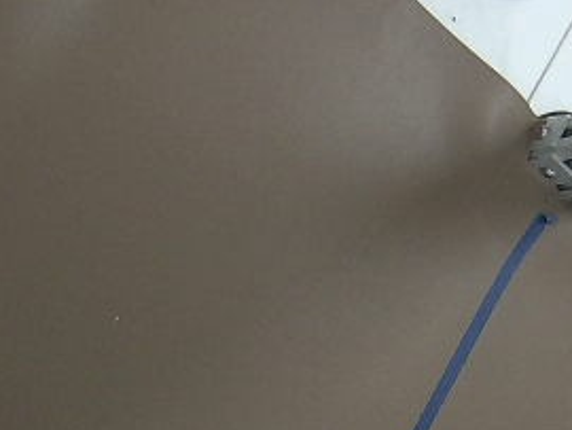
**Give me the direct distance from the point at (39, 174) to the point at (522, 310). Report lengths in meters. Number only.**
0.318

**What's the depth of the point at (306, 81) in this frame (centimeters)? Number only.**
57.9

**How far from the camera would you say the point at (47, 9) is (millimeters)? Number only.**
516

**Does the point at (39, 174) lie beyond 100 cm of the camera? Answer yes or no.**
no

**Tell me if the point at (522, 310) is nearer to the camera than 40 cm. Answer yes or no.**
no

